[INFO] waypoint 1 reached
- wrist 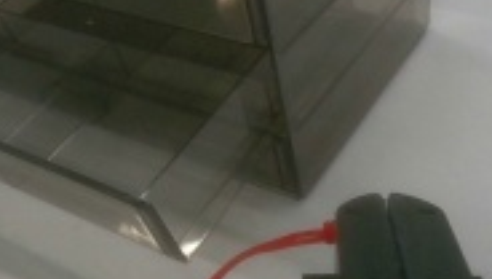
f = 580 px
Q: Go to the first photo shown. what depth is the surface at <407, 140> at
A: About 25.1 centimeters.
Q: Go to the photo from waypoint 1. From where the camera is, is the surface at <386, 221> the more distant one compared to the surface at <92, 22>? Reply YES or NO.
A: NO.
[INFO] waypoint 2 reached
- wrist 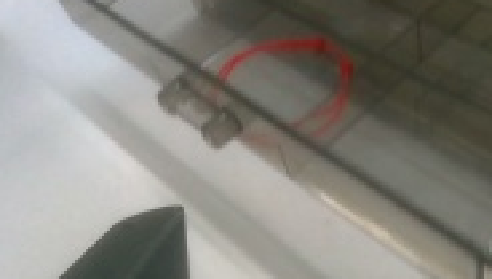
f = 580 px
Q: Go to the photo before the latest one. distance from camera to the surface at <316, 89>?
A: About 21.8 centimeters.
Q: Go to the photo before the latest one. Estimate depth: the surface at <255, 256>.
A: About 22.3 centimeters.
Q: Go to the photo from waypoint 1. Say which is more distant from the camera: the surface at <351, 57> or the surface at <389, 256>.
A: The surface at <351, 57>.
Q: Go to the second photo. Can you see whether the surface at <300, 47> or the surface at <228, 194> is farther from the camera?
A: The surface at <300, 47>.
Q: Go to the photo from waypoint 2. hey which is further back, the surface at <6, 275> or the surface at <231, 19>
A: The surface at <231, 19>.
